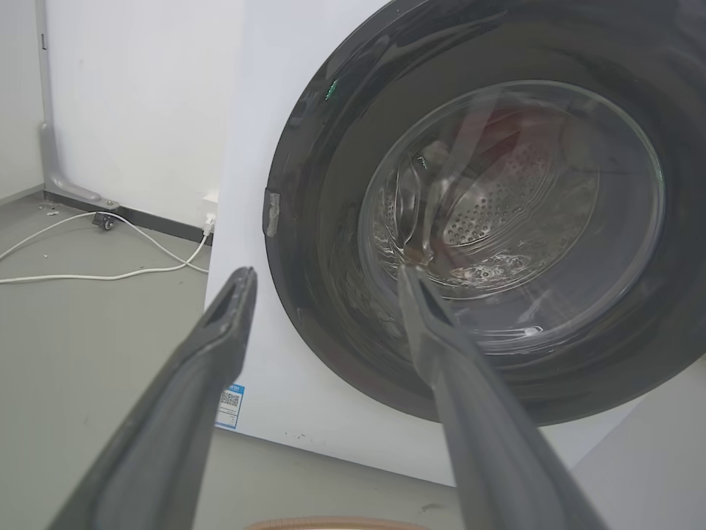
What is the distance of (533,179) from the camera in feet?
1.355

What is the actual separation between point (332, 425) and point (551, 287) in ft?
1.270

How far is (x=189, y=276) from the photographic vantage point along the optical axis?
0.994m

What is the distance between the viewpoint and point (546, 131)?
367 mm

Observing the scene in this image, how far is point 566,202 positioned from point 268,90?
0.351 metres

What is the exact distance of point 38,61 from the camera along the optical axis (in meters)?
0.848

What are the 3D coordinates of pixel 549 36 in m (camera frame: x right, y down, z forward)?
(0.161, -0.187, 0.289)

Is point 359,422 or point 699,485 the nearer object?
point 359,422

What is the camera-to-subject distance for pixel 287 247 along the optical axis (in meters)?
0.388

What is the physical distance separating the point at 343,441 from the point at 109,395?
43.4cm

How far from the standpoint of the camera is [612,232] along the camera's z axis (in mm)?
403

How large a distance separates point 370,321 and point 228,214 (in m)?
0.211

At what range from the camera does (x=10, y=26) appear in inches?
29.26

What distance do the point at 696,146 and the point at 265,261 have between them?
1.432 ft

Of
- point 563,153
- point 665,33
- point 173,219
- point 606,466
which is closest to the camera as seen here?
point 665,33

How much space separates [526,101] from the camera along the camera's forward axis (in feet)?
1.114

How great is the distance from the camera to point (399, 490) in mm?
642

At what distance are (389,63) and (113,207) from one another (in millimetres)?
1105

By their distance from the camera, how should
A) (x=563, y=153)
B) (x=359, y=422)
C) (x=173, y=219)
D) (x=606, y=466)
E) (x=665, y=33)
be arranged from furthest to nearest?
(x=173, y=219), (x=606, y=466), (x=359, y=422), (x=563, y=153), (x=665, y=33)

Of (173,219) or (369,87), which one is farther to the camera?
(173,219)

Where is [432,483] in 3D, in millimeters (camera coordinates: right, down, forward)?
(146, 403, 672)

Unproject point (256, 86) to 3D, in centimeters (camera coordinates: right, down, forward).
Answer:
(-9.4, -17.3, 33.6)
